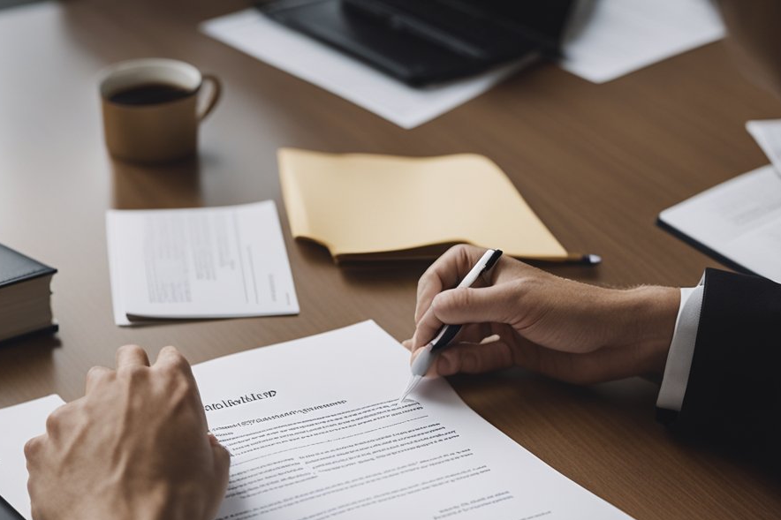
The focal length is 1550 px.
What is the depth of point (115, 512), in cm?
77.7
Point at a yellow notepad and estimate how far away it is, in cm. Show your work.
Position in the image: (408, 207)
Endpoints: (281, 189), (573, 256)
Apparent size = √((573 - 281)² + (256 - 189)²) = 300 px
True size ≈ 21.4 cm
Depth = focal length · true size / apparent size = 1550 · 21.4 / 300 = 110.6 cm
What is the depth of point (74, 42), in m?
1.387
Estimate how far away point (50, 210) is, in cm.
110.4
